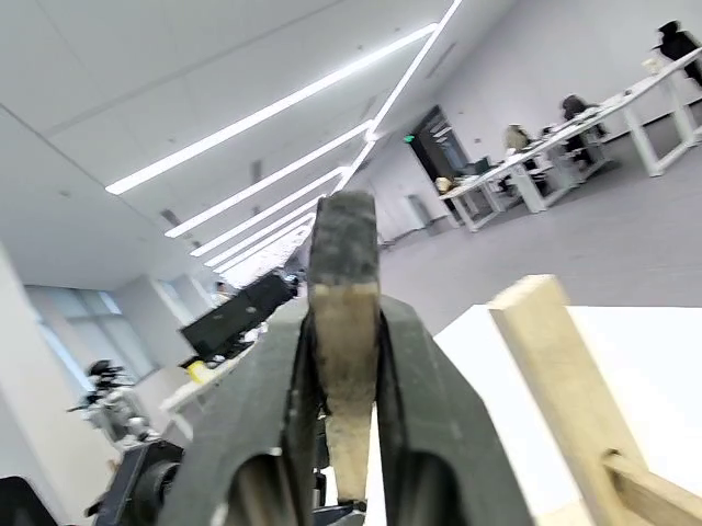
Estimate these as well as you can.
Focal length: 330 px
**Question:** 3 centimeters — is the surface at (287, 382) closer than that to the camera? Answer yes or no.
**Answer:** No

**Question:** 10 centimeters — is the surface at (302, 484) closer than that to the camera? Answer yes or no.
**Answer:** Yes

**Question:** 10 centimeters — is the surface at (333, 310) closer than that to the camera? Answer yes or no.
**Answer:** Yes

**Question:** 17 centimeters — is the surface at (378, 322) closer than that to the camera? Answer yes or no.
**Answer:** Yes

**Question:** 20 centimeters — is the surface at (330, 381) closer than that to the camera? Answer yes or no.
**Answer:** Yes

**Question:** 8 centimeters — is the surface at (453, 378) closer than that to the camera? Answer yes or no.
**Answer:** Yes

